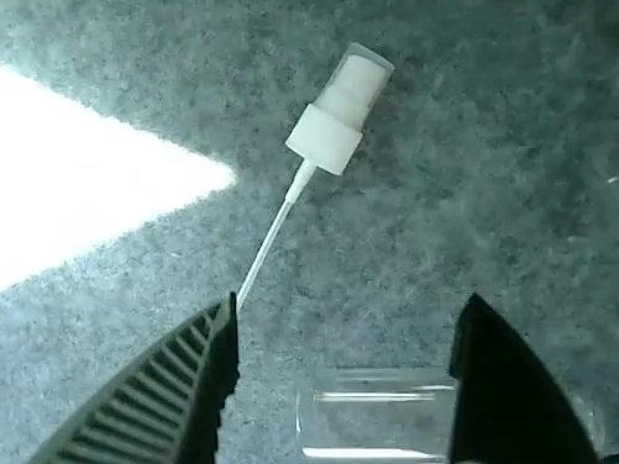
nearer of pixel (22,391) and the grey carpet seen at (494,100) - The grey carpet seen at (494,100).
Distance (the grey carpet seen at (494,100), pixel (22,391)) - 0.236 m.
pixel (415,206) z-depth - 0.209 m.
